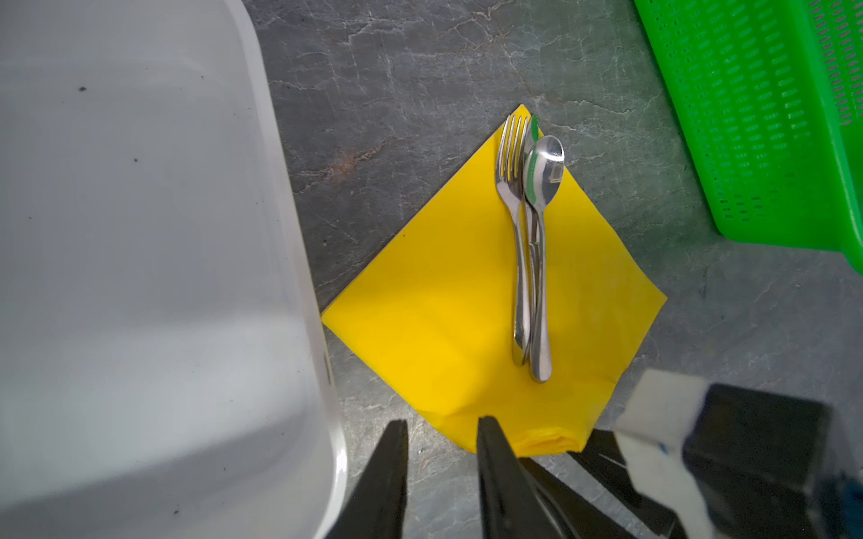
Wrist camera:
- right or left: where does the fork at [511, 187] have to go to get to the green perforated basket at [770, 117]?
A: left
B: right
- B
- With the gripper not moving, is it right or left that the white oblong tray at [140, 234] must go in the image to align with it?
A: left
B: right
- B
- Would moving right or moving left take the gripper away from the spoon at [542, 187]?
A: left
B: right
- A
